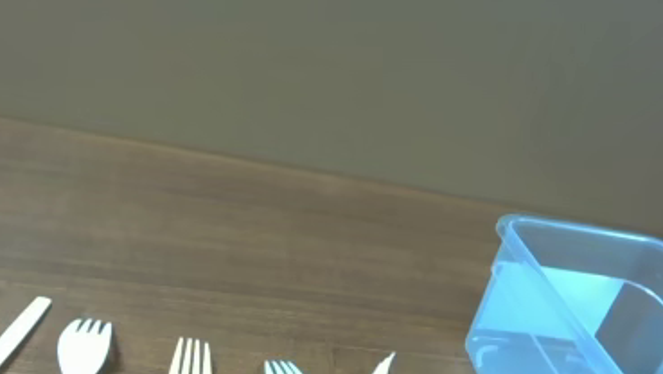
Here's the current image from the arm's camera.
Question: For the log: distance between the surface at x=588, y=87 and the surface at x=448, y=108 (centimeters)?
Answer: ~13.9 cm.

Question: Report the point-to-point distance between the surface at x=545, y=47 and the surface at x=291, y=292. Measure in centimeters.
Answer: ~35.7 cm.

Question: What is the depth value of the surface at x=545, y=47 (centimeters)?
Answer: ~59.7 cm.

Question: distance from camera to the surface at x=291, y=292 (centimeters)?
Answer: ~42.7 cm.

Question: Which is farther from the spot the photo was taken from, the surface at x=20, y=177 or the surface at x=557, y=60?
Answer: The surface at x=557, y=60.

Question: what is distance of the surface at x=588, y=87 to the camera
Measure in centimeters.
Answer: ~62.0 cm.

